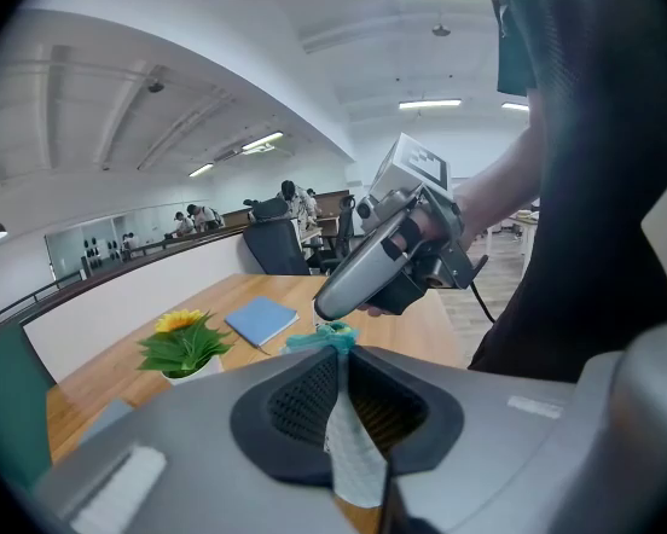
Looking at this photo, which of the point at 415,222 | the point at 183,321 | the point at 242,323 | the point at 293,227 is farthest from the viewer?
the point at 293,227

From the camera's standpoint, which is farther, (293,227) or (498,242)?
(498,242)

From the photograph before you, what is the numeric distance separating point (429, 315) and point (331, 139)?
119.03 inches

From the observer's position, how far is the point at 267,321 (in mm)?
497

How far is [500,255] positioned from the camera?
2406 mm

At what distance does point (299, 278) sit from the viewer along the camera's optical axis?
80.3cm

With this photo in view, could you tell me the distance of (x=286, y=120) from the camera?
1725 millimetres

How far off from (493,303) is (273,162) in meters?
5.377

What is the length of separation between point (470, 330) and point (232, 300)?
1673mm

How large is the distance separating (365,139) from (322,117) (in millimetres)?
1820

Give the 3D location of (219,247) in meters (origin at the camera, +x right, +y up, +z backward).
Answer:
(-0.598, 0.097, -0.872)

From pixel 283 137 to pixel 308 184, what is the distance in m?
1.388

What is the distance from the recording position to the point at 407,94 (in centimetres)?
237.3

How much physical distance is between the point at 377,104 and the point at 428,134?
4.174ft

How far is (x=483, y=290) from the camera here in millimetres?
1680

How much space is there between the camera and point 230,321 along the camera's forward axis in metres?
0.515

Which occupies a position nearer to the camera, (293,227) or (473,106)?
(293,227)

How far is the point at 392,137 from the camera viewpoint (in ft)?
11.021

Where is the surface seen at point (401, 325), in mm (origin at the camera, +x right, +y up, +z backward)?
(167, -147, -427)

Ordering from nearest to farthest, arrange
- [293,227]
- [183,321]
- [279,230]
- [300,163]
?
[183,321], [279,230], [293,227], [300,163]

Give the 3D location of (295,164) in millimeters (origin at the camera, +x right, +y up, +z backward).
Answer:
(-1006, 2618, -4258)

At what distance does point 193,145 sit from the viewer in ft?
11.134

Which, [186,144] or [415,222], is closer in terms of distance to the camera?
[415,222]
